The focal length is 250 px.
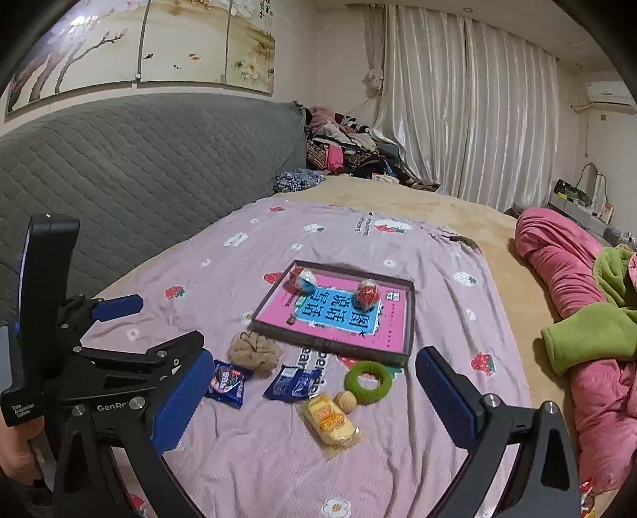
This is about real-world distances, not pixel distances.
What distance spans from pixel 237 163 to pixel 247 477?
1195 millimetres

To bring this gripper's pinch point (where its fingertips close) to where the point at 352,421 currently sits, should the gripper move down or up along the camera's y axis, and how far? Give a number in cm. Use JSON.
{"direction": "down", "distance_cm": 16.7}

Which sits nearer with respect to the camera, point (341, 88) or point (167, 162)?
point (167, 162)

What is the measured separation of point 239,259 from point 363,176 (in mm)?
1531

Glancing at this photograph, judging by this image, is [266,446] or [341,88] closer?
[266,446]

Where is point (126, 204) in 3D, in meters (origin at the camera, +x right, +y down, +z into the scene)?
(-0.598, -0.235, 0.572)

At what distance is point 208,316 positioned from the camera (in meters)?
0.477

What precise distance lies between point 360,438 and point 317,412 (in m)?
0.072

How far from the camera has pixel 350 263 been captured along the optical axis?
65.7 centimetres

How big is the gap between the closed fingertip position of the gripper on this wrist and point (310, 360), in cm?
30.7

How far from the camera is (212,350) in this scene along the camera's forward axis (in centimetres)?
40.8

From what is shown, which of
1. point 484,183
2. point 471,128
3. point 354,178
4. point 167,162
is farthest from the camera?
point 484,183

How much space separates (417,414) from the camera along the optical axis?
0.993ft

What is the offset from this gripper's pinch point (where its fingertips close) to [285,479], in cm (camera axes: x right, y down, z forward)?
(-3.9, 21.3, 9.8)

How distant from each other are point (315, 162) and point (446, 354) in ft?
5.572

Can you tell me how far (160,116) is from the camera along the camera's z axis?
0.601 metres

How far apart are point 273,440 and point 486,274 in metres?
0.708

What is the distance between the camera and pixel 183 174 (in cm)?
77.4

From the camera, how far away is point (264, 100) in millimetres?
1362

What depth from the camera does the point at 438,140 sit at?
6.751ft

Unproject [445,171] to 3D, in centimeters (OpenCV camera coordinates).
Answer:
(141.2, -117.3, 221.4)

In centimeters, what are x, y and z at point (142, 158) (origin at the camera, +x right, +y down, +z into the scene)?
(-57.6, -40.0, 58.9)

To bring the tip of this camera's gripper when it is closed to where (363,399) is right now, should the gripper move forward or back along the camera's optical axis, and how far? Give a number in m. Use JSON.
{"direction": "forward", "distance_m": 0.194}

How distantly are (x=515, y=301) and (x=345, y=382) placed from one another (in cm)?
55.9

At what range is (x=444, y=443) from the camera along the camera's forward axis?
0.254 m

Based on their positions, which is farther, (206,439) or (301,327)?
(301,327)

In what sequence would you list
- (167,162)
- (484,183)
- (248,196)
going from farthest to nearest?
(484,183) > (248,196) > (167,162)
